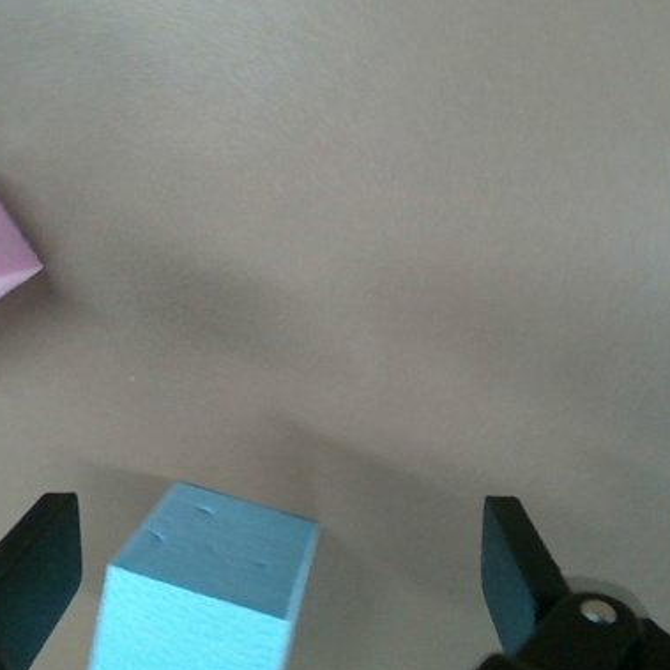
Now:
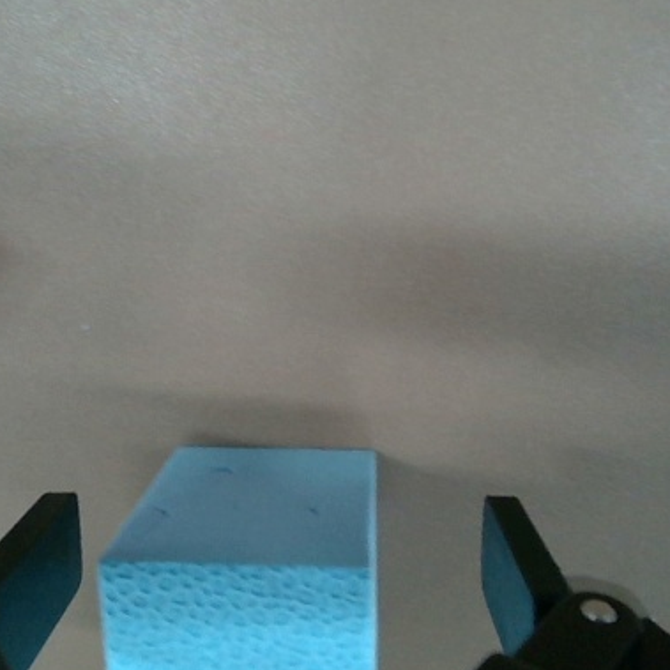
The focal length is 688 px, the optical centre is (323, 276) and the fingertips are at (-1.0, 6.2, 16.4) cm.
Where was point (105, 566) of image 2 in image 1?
[110, 577]
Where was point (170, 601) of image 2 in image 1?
[154, 620]
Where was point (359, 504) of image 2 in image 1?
[294, 566]
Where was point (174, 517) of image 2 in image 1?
[165, 544]
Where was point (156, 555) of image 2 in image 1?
[148, 575]
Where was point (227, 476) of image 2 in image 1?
[207, 517]
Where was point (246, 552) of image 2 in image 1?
[210, 587]
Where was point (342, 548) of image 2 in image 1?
[274, 602]
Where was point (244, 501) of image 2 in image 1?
[217, 545]
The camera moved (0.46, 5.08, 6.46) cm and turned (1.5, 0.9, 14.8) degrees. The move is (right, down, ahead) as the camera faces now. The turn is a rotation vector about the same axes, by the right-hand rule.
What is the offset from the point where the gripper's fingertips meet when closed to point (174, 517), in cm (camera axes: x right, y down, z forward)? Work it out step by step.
In image 1: (165, 544)
Lens distortion: small
Corrected for the turn = (165, 544) rotated by (-1.5, -0.9, -14.8) degrees = (229, 599)
Shift in y = 599 - 517 = 82 px
Pixels from centre = 599 - 276 = 323 px
Depth = (focal length × move down - pixels from centre × move ahead) / shift = (688 × 5.08 - 323 × 6.46) / 82 = (3495.04 - 2086.58) / 82 = 1408.46 / 82 = 17.2 cm
Right of the camera = (x - centre x) × depth / focal length = (174 - 323) × 17.2 / 688 = -3.7 cm
Down from the camera = (y - centre y) × depth / focal length = (517 - 276) × 17.2 / 688 = 6.0 cm
Offset = (right, down, depth) - fingertips = (-3.7, 6.0, 17.2) - (-1.0, 6.2, 16.4) = (-2.7, -0.2, 0.8) cm
Would the fingertips close on that exact spot? maybe
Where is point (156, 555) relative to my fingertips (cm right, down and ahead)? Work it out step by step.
In image 1: (148, 575)
Lens distortion: small
Corrected for the turn = (148, 575) rotated by (-1.5, -0.9, -14.8) degrees = (220, 634)
Shift in y = 634 - 555 = 79 px
Pixels from centre = 634 - 276 = 358 px
Depth = (focal length × move down - pixels from centre × move ahead) / shift = (688 × 5.08 - 358 × 6.46) / 79 = (3495.04 - 2312.68) / 79 = 1182.36 / 79 = 15.0 cm
Right of the camera = (x - centre x) × depth / focal length = (156 - 323) × 15.0 / 688 = -3.6 cm
Down from the camera = (y - centre y) × depth / focal length = (555 - 276) × 15.0 / 688 = 6.1 cm
Offset = (right, down, depth) - fingertips = (-3.6, 6.1, 15.0) - (-1.0, 6.2, 16.4) = (-2.6, -0.1, -1.4) cm
Would the fingertips close on that exact spot? maybe
